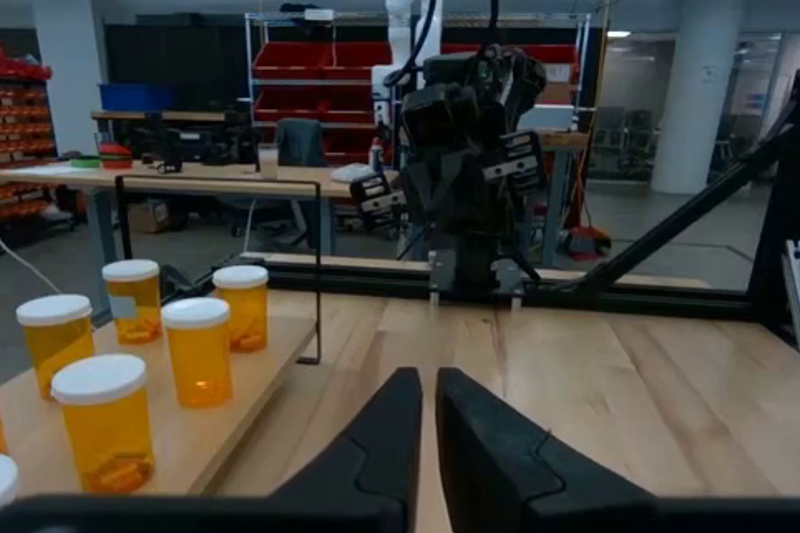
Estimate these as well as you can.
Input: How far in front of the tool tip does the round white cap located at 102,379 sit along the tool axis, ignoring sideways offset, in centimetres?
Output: 14.7 cm
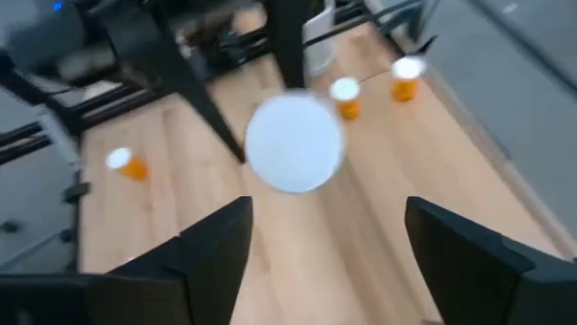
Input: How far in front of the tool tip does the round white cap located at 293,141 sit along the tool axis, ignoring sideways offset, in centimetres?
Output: 4.0 cm
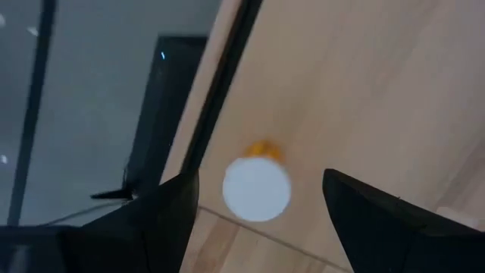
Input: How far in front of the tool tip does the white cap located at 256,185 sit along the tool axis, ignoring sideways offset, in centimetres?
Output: 4.4 cm
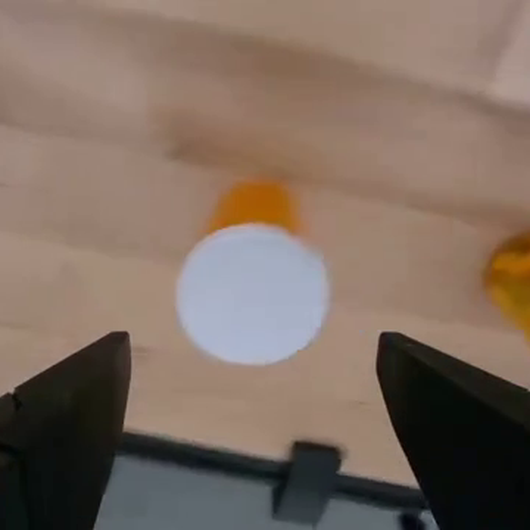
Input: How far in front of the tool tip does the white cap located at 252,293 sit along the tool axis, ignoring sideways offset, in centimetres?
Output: 3.3 cm
